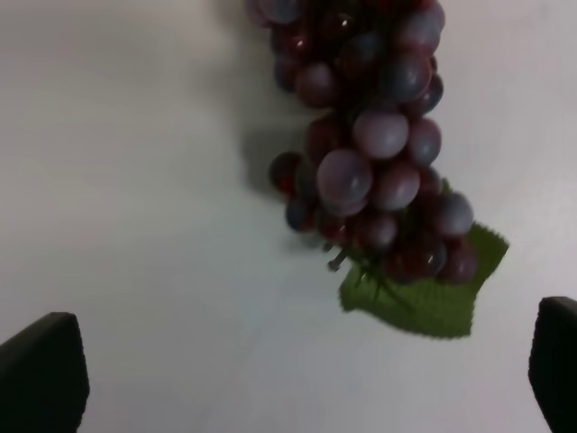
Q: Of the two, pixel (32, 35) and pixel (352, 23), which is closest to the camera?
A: pixel (352, 23)
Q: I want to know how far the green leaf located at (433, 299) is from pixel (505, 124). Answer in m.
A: 0.091
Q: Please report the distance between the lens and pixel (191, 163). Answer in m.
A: 0.248
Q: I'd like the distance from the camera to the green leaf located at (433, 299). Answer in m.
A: 0.222
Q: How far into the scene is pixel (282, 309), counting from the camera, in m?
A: 0.271
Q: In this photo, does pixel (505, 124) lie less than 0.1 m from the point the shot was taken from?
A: Nope
